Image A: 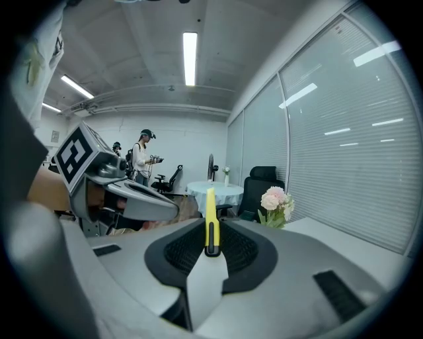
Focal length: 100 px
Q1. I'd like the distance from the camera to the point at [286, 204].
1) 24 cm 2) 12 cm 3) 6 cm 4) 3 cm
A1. 1) 24 cm

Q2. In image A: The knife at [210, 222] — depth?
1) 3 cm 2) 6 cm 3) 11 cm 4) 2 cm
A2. 3) 11 cm

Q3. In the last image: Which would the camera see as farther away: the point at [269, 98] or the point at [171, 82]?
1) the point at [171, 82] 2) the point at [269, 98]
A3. 1) the point at [171, 82]

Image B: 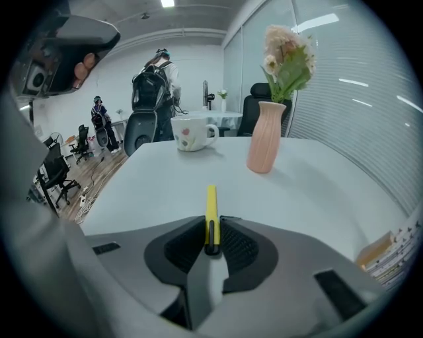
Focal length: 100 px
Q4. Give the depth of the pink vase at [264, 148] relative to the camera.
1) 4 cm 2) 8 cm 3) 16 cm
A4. 3) 16 cm

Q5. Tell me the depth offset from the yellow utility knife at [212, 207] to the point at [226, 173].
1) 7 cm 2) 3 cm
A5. 1) 7 cm

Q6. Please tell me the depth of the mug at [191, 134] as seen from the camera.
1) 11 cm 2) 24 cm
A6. 2) 24 cm

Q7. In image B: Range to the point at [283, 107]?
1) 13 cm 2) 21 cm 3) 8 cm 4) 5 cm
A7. 1) 13 cm

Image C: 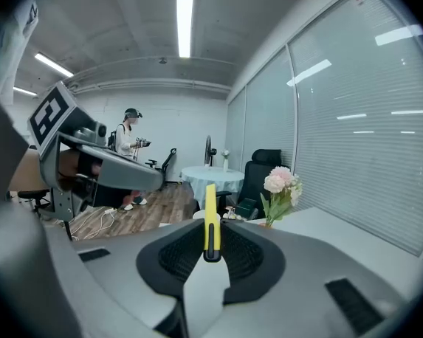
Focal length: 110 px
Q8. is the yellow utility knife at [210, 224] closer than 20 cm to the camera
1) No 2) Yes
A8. 2) Yes

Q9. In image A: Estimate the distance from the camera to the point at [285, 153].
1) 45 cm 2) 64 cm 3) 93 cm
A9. 3) 93 cm

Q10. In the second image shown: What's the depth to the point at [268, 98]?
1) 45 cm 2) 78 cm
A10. 2) 78 cm

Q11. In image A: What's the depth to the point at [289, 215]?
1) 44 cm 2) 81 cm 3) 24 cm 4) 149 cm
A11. 3) 24 cm

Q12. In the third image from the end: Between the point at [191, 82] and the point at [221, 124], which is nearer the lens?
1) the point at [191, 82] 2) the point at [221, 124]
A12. 1) the point at [191, 82]

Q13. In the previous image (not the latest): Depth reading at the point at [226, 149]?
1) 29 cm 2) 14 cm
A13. 1) 29 cm

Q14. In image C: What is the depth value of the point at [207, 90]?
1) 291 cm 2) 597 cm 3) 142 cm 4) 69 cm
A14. 1) 291 cm

